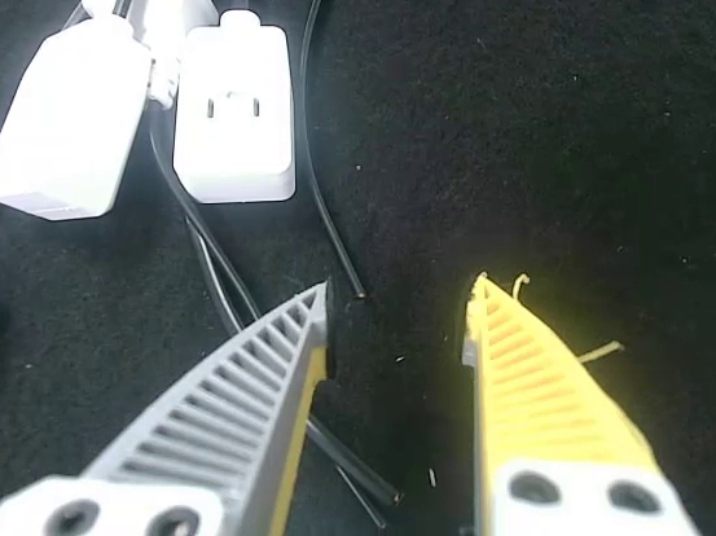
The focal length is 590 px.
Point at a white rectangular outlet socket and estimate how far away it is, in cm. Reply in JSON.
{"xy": [236, 108], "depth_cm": 16.0}
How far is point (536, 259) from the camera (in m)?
0.18
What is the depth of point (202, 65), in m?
0.17
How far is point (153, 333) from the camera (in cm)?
16.0
